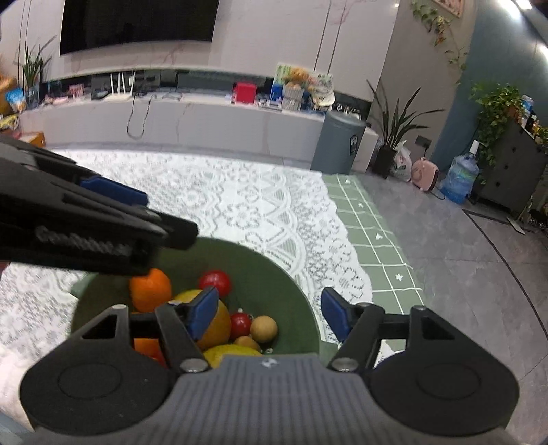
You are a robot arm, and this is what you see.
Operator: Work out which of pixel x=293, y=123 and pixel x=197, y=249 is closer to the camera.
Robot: Pixel x=197, y=249
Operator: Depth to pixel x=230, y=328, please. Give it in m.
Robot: Roughly 0.22m
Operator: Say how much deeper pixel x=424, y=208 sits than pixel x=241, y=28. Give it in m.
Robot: Roughly 0.28m
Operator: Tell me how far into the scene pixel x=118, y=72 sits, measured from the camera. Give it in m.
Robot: Roughly 1.32m
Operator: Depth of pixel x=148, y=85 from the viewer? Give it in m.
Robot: Roughly 1.44m
